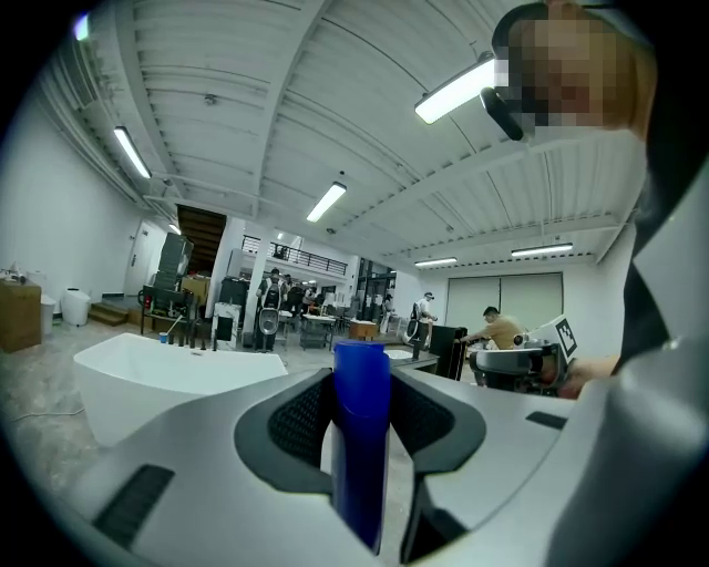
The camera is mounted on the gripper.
| the spot at pixel (x=372, y=280) depth value | 598cm. |
| viewer distance to the spot at pixel (x=438, y=161) | 157cm. |
| the spot at pixel (x=437, y=243) camera range | 374cm. |
| estimated depth of the spot at pixel (x=270, y=227) | 346cm. |
| the spot at pixel (x=249, y=193) distance from viewpoint | 254cm. |
| larger camera distance the spot at pixel (x=392, y=176) or the spot at pixel (x=468, y=264) | The spot at pixel (x=468, y=264). |
